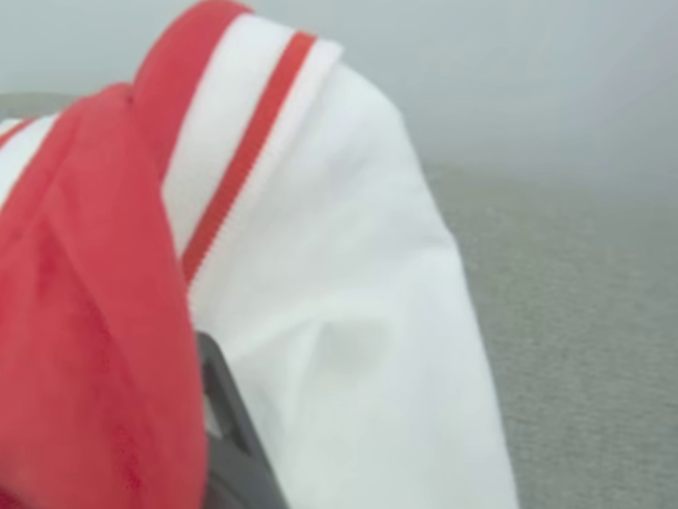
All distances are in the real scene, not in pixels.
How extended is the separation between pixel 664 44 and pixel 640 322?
22.2cm

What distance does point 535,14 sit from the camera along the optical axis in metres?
0.433

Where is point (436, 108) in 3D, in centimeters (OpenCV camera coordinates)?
(6.0, -9.6, 48.1)

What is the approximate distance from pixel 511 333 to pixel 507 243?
0.049 m

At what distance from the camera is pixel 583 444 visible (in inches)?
9.54

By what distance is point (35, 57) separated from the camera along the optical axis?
1.539 feet

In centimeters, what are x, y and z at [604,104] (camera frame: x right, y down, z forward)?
(15.8, -9.2, 47.3)

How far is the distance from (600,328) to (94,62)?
369mm

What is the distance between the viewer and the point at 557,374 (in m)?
0.260

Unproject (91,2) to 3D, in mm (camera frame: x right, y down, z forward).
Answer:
(-164, -172, 437)

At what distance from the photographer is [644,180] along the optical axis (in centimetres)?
51.2

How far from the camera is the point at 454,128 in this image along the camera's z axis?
493 mm

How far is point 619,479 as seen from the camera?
0.237m

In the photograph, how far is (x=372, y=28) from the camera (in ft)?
1.452

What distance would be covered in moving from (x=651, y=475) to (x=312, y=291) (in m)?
0.180

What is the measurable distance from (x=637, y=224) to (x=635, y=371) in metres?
0.088

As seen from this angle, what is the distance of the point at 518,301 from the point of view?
0.282 m
